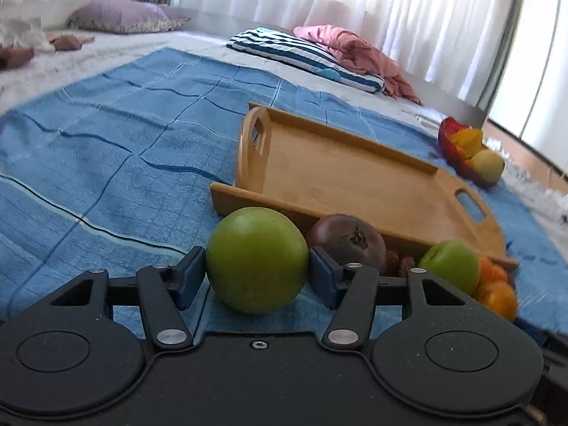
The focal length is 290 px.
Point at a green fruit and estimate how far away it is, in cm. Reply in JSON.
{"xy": [257, 253], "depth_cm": 12.5}
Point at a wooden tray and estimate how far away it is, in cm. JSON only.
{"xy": [304, 169], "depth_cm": 33.3}
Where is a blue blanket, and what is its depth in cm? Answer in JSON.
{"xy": [98, 172], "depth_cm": 22.9}
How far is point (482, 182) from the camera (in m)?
0.533
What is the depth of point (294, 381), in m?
0.047
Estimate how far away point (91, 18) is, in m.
1.008
